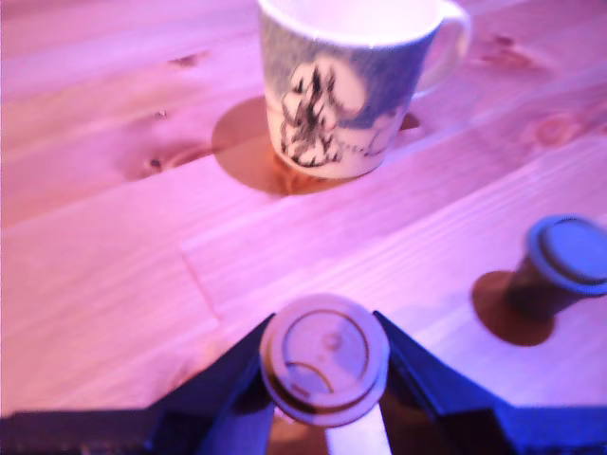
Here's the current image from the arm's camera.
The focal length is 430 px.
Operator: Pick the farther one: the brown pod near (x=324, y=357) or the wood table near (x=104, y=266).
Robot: The wood table
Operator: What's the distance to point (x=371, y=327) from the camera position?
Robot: 0.101m
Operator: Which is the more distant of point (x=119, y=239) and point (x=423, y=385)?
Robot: Point (x=119, y=239)
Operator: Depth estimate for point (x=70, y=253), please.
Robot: 0.194m
